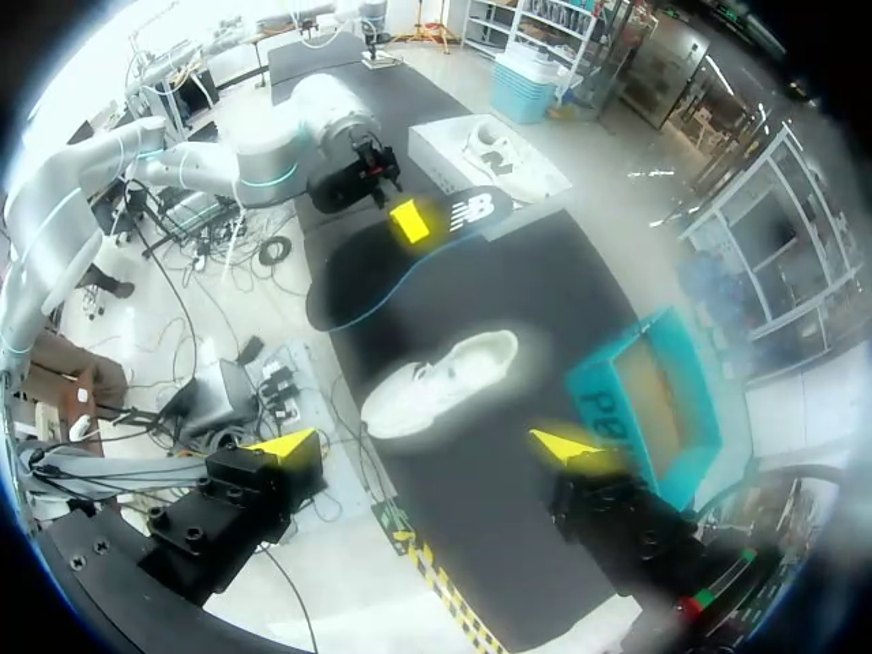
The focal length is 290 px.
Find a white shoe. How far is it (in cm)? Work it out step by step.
Location: (418, 391)
Endpoints: (368, 427), (513, 334)
Span in pixels = √((513 − 368)² + (427 − 334)²) = 172 px
Actual span ≈ 27.8 cm
Distance from the camera = focal length × actual span ÷ span in pixels = 290 × 27.8 ÷ 172 = 46.9 cm
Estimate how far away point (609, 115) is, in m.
2.564
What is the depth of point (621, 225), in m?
1.796
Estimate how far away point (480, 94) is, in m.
2.264
